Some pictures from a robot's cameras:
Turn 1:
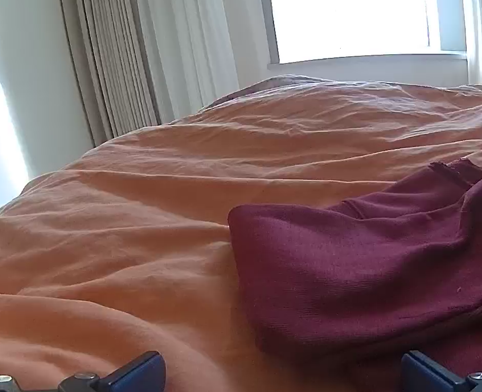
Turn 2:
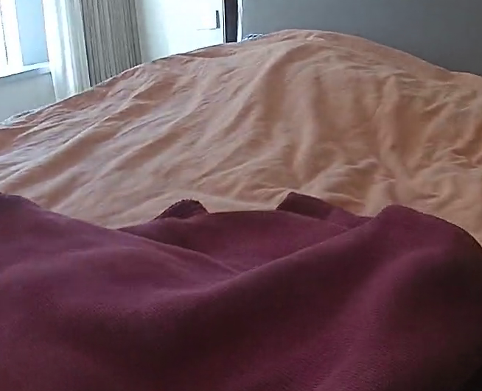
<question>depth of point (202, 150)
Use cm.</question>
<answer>61 centimeters</answer>
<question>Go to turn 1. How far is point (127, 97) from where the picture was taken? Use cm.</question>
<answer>247 centimeters</answer>
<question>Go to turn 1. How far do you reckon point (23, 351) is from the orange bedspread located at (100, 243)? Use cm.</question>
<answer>12 centimeters</answer>
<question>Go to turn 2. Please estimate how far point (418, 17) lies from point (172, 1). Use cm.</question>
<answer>148 centimeters</answer>
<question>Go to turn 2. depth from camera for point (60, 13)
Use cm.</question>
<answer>259 centimeters</answer>
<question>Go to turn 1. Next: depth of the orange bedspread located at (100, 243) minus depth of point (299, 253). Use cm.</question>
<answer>6 centimeters</answer>
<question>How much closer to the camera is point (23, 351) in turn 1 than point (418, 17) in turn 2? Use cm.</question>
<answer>125 centimeters</answer>
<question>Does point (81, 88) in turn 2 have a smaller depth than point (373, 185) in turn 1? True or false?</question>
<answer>False</answer>
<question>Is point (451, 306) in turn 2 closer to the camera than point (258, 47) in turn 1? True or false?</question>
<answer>True</answer>
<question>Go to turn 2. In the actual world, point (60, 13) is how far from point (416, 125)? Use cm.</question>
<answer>240 centimeters</answer>
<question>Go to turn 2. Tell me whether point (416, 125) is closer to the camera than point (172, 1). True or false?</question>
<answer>True</answer>
